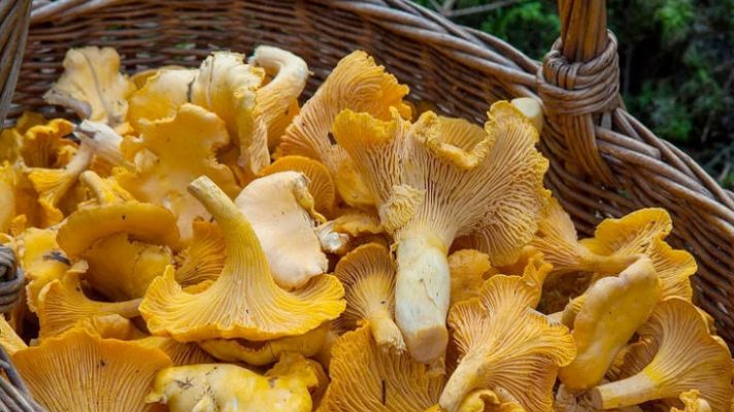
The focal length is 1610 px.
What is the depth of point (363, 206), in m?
0.553
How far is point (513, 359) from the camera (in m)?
0.506
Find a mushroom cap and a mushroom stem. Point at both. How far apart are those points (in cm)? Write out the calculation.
Mushroom cap: pixel (237, 289), depth ≈ 50.3 cm
Mushroom stem: pixel (423, 295), depth ≈ 50.6 cm
Gap across the image ≈ 5.8 cm
Depth gap = 50.6 − 50.3 = 0.3 cm
Distance = √(gap across the image² + depth gap²) = √(5.8² + 0.3²) = 5.8 cm
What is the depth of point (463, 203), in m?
0.540
